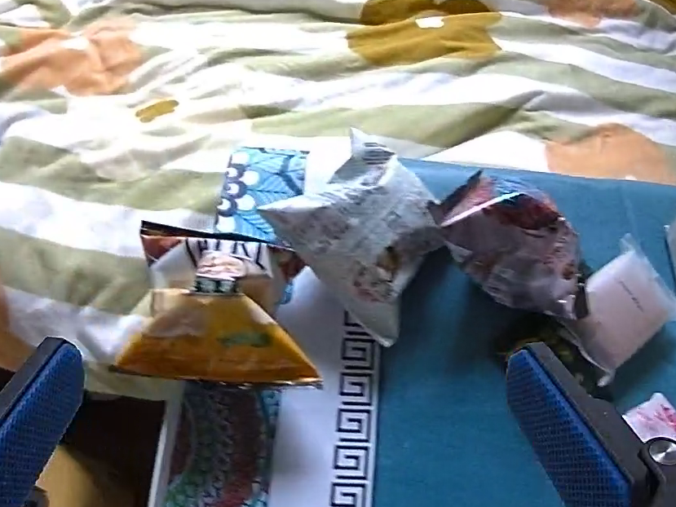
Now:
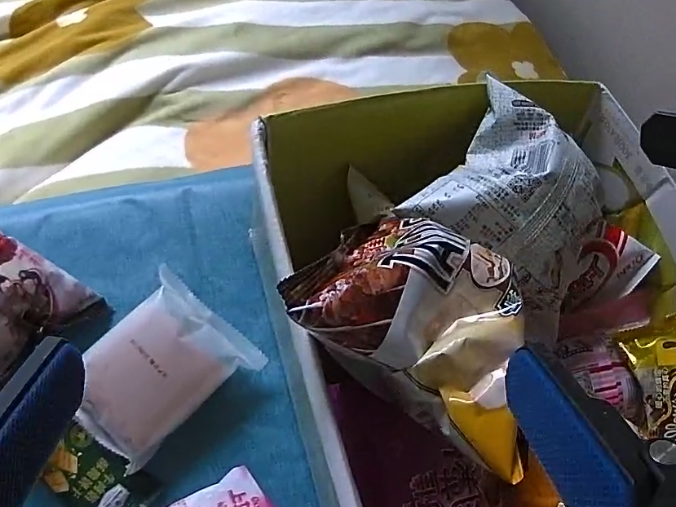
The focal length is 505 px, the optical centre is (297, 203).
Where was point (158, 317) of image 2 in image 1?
[634, 270]
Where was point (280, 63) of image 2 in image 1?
[604, 108]
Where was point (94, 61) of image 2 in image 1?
[462, 66]
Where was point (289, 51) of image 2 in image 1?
[610, 99]
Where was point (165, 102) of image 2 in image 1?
[525, 117]
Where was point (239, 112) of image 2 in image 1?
[579, 141]
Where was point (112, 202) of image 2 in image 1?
[567, 182]
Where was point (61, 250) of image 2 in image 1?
hidden
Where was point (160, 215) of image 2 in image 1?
[603, 200]
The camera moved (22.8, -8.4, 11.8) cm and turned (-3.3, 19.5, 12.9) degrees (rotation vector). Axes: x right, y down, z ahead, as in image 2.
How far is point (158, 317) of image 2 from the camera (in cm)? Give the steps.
In image 1: (634, 270)
Lens distortion: too large to triangulate
Estimated depth ≈ 28.5 cm
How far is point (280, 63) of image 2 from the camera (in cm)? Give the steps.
In image 1: (604, 108)
Lens distortion: too large to triangulate
Estimated depth ≈ 73.0 cm
